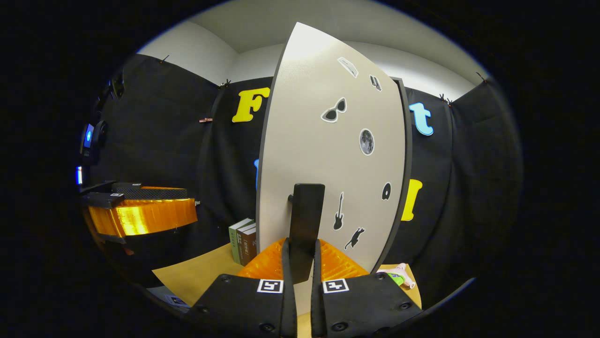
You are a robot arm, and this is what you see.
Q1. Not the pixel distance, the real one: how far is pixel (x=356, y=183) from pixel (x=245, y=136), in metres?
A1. around 0.800 m

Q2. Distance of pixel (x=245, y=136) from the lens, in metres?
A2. around 0.846 m

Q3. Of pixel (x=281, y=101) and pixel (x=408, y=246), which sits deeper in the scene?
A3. pixel (x=408, y=246)

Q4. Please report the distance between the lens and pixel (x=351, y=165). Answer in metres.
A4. around 0.213 m

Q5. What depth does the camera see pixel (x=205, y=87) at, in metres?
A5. around 0.812 m

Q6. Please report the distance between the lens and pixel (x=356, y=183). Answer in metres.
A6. around 0.223 m

